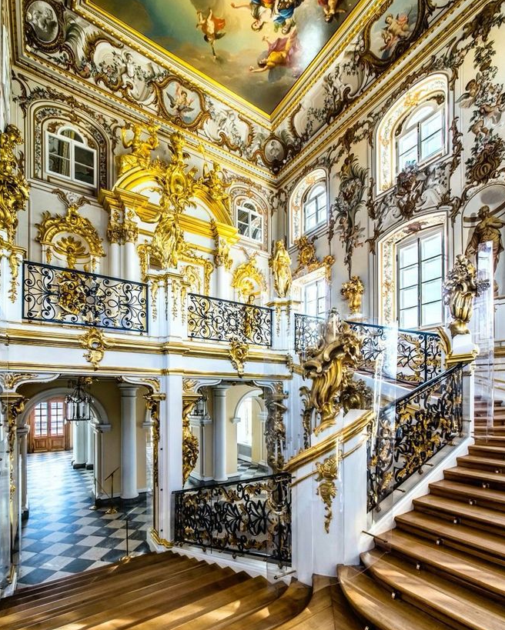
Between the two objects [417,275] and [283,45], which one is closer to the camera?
[417,275]

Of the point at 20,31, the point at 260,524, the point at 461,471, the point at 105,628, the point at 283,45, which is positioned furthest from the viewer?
the point at 283,45

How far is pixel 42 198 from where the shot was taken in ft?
25.1

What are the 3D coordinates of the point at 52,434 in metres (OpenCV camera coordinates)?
(-9.51, 5.69, 15.97)

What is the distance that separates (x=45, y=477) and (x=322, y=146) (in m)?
13.6

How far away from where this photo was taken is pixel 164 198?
240 inches

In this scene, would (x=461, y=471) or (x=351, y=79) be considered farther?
(x=351, y=79)

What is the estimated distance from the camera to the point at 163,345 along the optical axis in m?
5.71

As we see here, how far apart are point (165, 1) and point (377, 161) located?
594 centimetres

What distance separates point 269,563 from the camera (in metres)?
3.07

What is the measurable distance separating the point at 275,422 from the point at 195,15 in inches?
363

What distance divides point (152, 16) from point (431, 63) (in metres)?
6.23

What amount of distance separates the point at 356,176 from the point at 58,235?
7.29m

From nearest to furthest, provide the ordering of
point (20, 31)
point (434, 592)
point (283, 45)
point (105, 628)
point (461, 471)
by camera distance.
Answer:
point (434, 592) < point (105, 628) < point (461, 471) < point (20, 31) < point (283, 45)

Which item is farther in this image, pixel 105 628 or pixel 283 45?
pixel 283 45

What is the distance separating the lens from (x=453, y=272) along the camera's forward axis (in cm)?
477

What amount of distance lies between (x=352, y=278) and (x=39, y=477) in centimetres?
1173

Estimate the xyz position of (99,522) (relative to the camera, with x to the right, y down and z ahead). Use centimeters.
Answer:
(-330, 448, 720)

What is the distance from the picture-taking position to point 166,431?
5.47 meters

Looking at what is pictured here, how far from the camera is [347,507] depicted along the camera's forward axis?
102 inches

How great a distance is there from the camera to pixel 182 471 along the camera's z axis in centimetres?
552

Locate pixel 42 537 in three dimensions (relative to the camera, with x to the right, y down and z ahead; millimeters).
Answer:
(-4073, 4322, 6447)

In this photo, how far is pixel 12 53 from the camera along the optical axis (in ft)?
24.0
